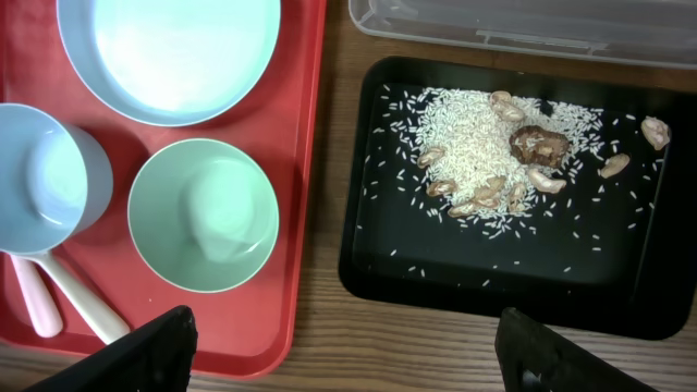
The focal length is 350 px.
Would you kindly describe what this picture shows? Seen from above, a red tray of pastel dishes and handled utensils sits beside a black tray scattered with white rice-like grains and brownish lumps, with a clear plastic container and dark gripper fingers at the edges.
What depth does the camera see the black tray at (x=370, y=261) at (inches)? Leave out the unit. 12.2
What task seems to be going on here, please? Possibly sorting or scooping small items
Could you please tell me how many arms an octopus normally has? Eight arms
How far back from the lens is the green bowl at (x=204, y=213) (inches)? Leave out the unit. 12.4
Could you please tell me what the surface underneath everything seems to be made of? It seems to be made of wood, or something with a wood-grain look.
